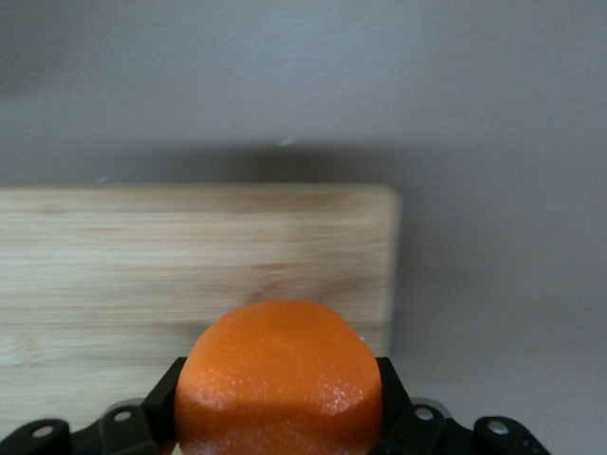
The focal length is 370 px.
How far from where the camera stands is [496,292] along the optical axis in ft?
0.64

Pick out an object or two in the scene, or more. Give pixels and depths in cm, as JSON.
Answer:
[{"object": "orange", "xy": [280, 374], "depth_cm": 11.3}]

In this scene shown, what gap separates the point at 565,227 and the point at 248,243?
15.8 cm

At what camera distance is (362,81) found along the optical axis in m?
0.16

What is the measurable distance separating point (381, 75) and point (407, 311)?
0.12 metres

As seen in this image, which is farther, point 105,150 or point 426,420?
point 105,150

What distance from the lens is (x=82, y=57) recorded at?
0.15 m

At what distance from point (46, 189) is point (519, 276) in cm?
23.1

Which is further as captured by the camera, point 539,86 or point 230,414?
point 539,86

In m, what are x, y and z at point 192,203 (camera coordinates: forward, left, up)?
(0.161, 0.050, 0.012)

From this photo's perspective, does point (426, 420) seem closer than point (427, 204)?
Yes

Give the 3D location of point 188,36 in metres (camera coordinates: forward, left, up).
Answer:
(0.152, 0.049, 0.081)

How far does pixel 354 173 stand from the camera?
0.17m

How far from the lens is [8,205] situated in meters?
0.16

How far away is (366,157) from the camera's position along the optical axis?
0.17m

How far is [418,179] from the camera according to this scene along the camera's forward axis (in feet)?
0.57

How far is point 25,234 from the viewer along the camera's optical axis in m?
0.16

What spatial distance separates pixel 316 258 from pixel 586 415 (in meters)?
0.20
